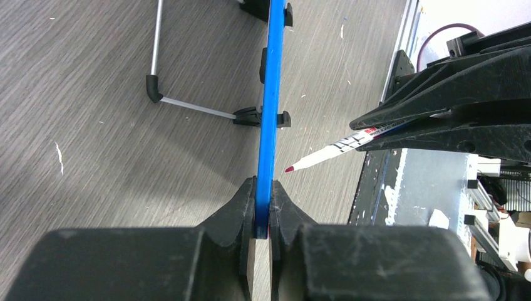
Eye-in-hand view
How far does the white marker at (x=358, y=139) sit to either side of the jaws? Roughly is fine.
In the left-right direction, the white marker at (x=358, y=139) is displaced from the claw by 7 centimeters right.
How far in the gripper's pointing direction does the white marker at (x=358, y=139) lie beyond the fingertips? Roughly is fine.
The white marker at (x=358, y=139) lies ahead of the gripper tips, along the gripper axis, by 6 centimeters.
